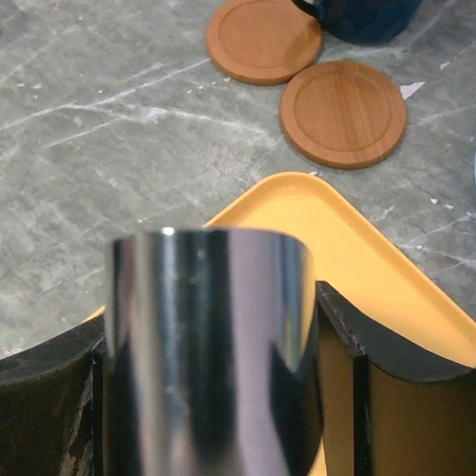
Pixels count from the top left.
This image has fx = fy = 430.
**In the camera image, which way should you not move to go from the shiny metal cylinder at pixel 213,412 toward the dark-blue mug at pixel 365,22, right or left? Answer in JSON.**
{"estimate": "left"}

**Does reaching the dark-blue mug at pixel 365,22 with the camera take a longer move than reaching the shiny metal cylinder at pixel 213,412? Answer in JSON.**
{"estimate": "yes"}

**Using a depth slice that isolates whichever of the dark-blue mug at pixel 365,22 and the shiny metal cylinder at pixel 213,412 is nearer, would the slice exclude the shiny metal cylinder at pixel 213,412? Answer in JSON.**
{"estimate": "no"}

**To check whether a tray fits between them, you run a ruler from the shiny metal cylinder at pixel 213,412 toward the dark-blue mug at pixel 365,22. Which way in the picture does it point, left or right? Answer in JSON.**
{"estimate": "right"}

